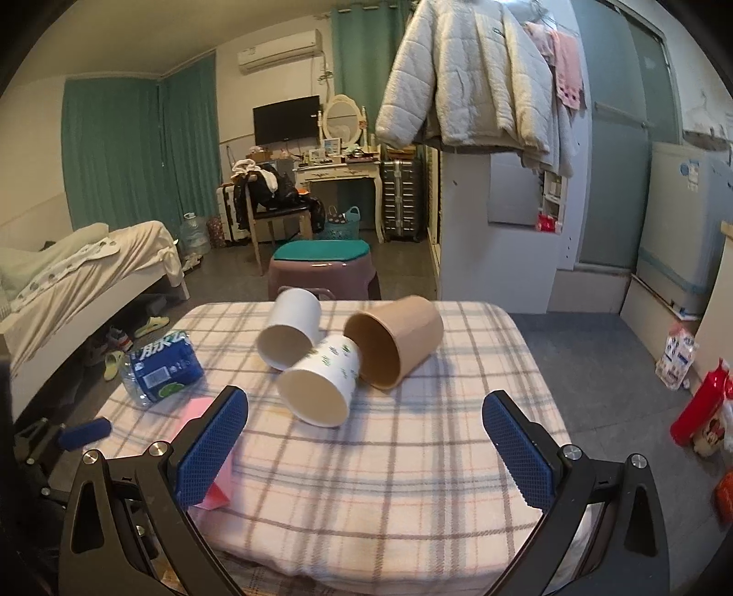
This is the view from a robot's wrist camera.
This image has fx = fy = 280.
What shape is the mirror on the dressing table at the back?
Oval

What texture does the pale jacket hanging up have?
Quilted and padded

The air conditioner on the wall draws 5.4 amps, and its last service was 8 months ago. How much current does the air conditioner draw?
The air conditioner draws 5.4 amps.

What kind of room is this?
A lived-in bedroom or studio apartment

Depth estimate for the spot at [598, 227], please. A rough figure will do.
Approximately 106 cm

